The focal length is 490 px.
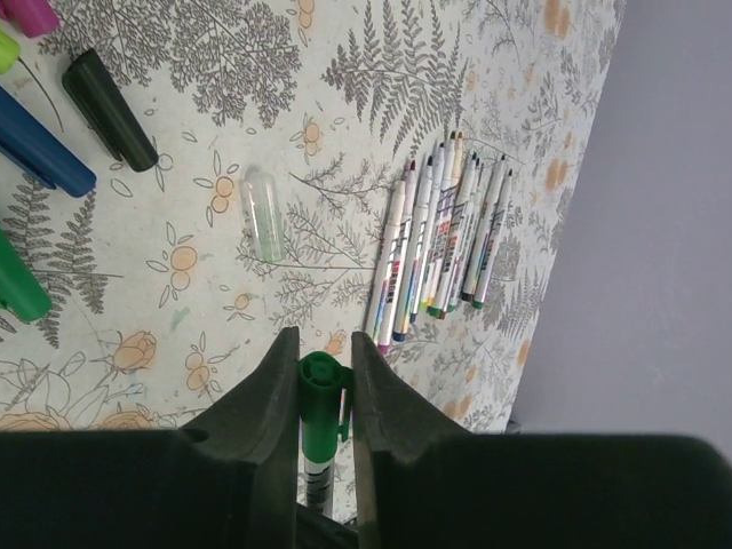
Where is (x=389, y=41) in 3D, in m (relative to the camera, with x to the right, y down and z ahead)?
(0.013, -0.134, 0.284)

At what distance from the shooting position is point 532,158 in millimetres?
520

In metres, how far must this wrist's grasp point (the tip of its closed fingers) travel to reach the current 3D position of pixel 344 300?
0.164

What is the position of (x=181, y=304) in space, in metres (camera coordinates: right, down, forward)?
(-0.081, 0.013, 0.212)

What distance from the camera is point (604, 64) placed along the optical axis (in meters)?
0.649

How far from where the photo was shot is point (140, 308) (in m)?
0.197

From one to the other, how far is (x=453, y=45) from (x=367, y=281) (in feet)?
0.569

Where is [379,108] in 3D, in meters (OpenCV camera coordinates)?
(0.007, -0.098, 0.292)

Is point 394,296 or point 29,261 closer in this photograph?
point 29,261

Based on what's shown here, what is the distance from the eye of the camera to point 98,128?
161 mm

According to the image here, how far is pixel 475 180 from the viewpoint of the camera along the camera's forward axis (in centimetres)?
40.5

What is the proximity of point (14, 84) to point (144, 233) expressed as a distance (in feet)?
0.216

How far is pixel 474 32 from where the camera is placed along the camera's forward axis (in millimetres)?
361

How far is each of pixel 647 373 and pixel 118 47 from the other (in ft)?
2.319

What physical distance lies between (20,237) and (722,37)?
80.0 centimetres

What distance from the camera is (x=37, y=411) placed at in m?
0.172

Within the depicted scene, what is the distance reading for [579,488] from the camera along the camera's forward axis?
0.108 feet

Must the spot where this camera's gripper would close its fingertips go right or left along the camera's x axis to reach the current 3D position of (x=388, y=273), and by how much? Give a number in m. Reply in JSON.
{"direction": "right", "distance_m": 0.025}

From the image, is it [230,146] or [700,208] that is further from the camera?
[700,208]

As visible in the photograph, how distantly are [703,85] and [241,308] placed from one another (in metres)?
0.690

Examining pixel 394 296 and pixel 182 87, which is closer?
pixel 182 87

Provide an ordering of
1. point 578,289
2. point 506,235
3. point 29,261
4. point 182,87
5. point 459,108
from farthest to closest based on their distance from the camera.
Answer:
point 578,289 > point 506,235 > point 459,108 > point 182,87 > point 29,261

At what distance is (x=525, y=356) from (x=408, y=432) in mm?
656

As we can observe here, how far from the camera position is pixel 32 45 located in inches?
5.71

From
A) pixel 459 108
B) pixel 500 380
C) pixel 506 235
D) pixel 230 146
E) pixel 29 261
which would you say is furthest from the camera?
pixel 500 380

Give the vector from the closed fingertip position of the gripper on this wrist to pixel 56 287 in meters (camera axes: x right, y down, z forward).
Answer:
(-0.099, -0.016, 0.019)

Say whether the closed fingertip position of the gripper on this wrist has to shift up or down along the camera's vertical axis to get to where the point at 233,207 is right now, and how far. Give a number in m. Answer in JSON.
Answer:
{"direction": "up", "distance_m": 0.051}
